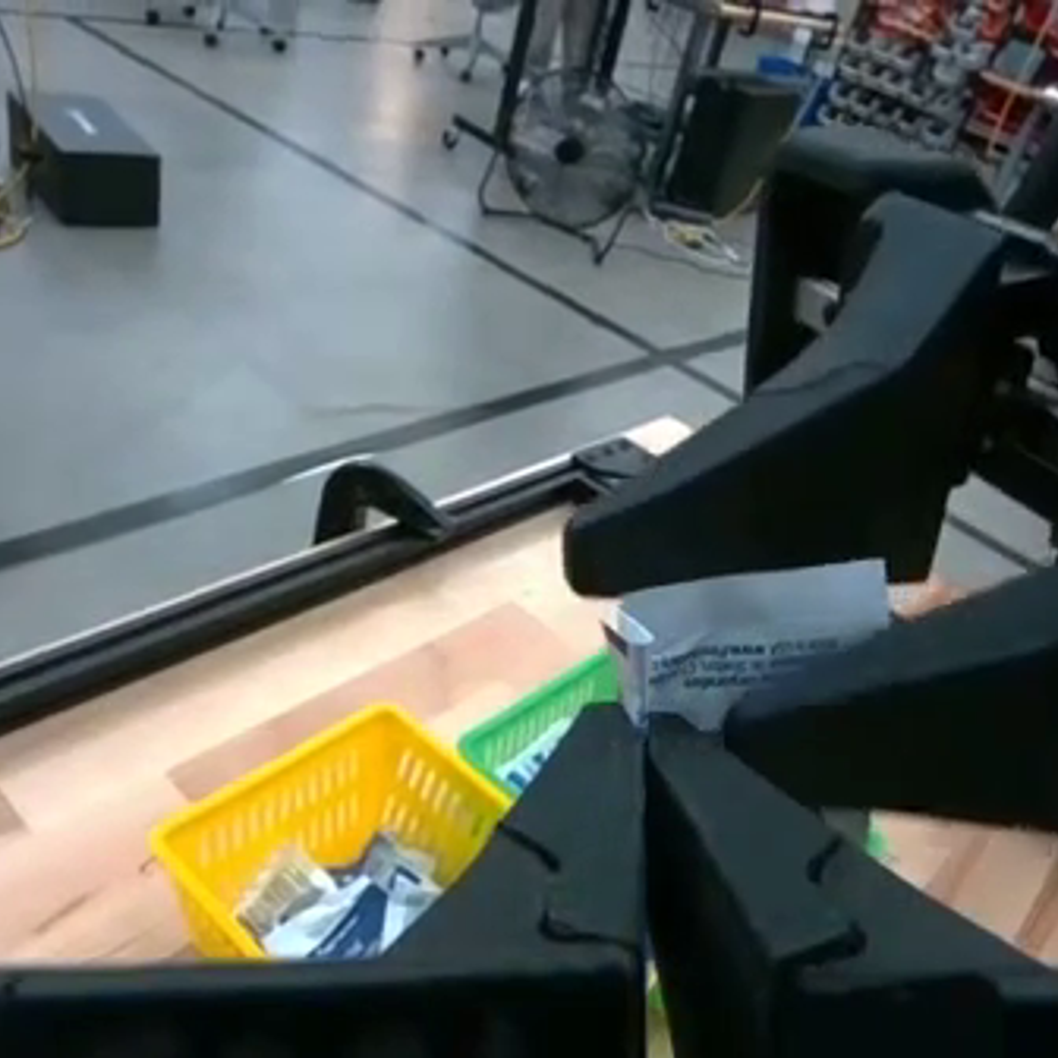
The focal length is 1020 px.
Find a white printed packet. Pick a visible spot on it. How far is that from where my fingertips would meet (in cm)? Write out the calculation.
Where the fingertips would meet: at (652, 753), depth ≈ 11.0 cm
White printed packet: at (754, 640), depth ≈ 11.1 cm
Forward = object depth - fingertip depth = 11.1 - 11.0 = 0.1 cm
Right of the fingertips ≈ 1.1 cm
Down from the fingertips ≈ -1.2 cm
Straight-line distance = √(forward² + right² + down²) = √(0.1² + 1.1² + (-1.2)²) = 1.6 cm
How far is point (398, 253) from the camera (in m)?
3.313
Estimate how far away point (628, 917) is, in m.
0.065
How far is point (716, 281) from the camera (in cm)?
371.3
